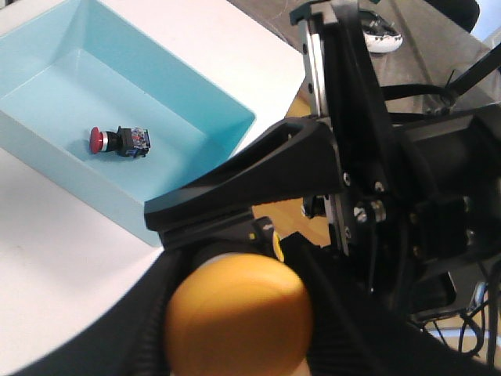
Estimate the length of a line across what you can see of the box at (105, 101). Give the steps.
Physical span ≈ 24.8 cm
Endpoints: (47, 176), (154, 41)
Span in pixels = √((154 − 47)² + (176 − 41)²) = 172 px
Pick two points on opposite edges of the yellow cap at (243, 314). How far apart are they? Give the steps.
Physical span ≈ 3.5 cm
Endpoints: (167, 314), (311, 314)
Span in pixels = 311 − 167 = 144 px
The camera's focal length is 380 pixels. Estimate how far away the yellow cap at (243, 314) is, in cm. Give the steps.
Depth = focal length × physical span / span in pixels = 380 × 3.5 / 144 = 9.2 cm
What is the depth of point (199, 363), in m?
0.090
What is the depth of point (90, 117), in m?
0.574
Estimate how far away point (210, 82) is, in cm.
58.9
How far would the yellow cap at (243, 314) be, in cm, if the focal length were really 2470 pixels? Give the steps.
Depth = focal length × physical span / span in pixels = 2470 × 3.5 / 144 = 60.0 cm
